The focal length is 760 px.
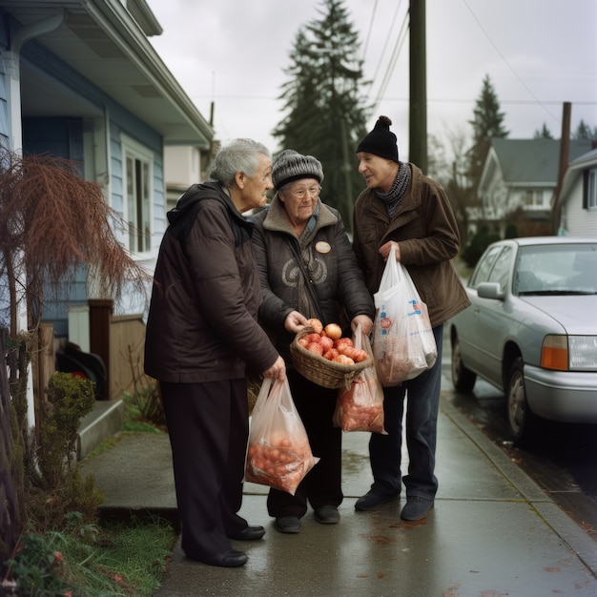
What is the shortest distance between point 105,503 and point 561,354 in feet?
11.1

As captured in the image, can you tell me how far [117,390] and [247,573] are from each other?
3.91 metres

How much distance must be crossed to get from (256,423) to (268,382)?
0.70 ft

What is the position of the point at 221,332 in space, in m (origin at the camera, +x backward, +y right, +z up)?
(-3.39, -0.34, -0.15)

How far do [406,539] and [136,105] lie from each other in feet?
20.9

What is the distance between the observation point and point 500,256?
25.4 feet

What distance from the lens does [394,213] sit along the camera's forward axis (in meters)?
4.29

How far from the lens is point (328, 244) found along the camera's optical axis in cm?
416

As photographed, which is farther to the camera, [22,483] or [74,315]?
[74,315]

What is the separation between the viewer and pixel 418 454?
4.35m

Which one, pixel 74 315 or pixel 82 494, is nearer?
pixel 82 494

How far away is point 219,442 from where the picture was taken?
3541mm

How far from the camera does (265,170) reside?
3.64 m

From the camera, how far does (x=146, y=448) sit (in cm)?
539

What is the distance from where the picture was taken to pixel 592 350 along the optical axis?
5.48 m

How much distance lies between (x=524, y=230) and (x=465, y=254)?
5.02 meters

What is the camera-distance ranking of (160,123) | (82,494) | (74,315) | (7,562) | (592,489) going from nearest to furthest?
(7,562) → (82,494) → (592,489) → (74,315) → (160,123)

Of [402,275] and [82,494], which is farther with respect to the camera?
[402,275]

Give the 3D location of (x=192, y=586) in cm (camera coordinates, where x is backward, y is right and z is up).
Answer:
(-338, -47, -129)

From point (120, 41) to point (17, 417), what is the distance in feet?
11.4

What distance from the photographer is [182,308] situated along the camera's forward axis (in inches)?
135

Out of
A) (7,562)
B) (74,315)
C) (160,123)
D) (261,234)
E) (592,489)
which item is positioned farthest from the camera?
(160,123)

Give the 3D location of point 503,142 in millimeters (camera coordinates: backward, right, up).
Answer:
(-58062, 15664, 11940)
